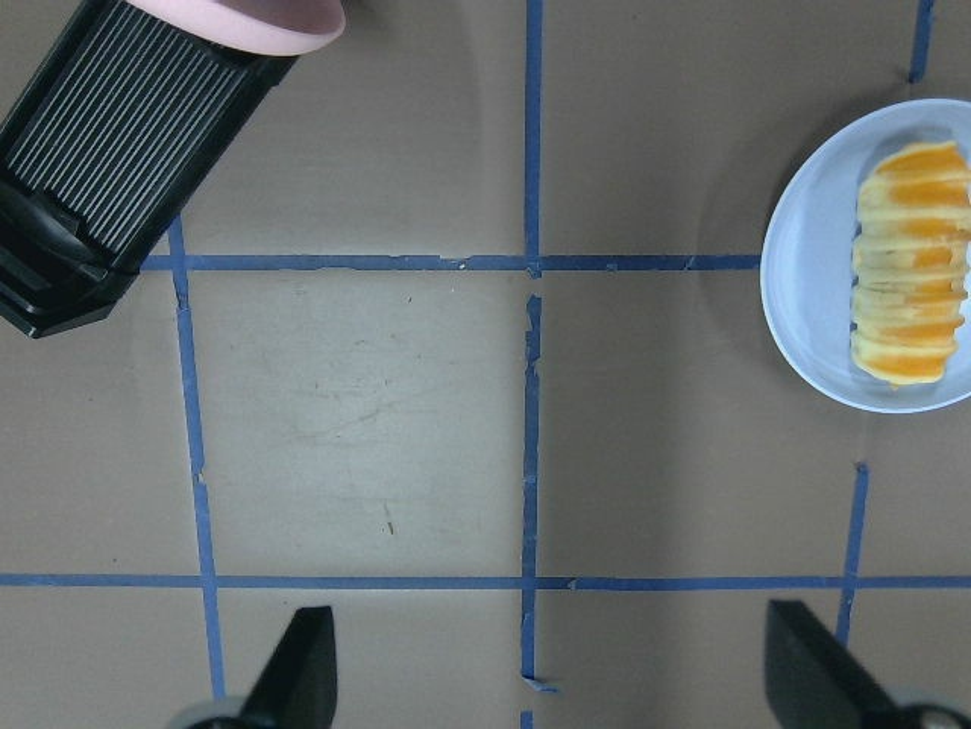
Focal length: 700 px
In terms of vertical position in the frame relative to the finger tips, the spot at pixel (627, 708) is further down.
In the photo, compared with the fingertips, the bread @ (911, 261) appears higher.
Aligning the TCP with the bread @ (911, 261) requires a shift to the right.
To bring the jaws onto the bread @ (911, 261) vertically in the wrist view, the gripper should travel 9.1 cm up.
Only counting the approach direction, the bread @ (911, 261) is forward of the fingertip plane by 28.0 cm.
